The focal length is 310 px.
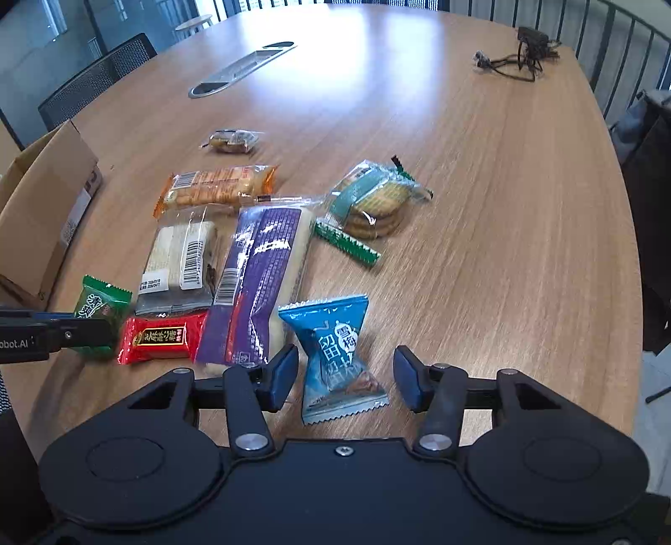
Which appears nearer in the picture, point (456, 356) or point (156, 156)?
point (456, 356)

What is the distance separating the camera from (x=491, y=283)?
0.190 m

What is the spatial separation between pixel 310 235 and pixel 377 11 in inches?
32.20

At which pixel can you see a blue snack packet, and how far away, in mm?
(335, 339), 133 mm

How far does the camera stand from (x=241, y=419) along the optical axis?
2.58 inches

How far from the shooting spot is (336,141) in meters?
0.282

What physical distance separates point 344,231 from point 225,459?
0.578ft

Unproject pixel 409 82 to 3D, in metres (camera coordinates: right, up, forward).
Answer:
(0.084, 0.253, 0.345)

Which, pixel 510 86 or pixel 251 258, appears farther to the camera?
pixel 510 86

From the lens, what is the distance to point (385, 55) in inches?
15.98

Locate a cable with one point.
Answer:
(516, 63)

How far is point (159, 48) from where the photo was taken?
1606mm

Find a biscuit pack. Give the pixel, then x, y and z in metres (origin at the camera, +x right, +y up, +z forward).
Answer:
(373, 201), at (0.020, 0.051, 0.206)

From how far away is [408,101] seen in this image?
31.7 centimetres

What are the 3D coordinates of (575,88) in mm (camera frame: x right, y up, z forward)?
(404, 330, 358)

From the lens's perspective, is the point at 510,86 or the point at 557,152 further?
the point at 510,86

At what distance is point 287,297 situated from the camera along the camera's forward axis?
0.569 feet

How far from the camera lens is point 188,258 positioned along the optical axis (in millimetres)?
194

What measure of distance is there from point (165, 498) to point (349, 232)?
0.191m

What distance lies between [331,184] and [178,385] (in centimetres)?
20.6
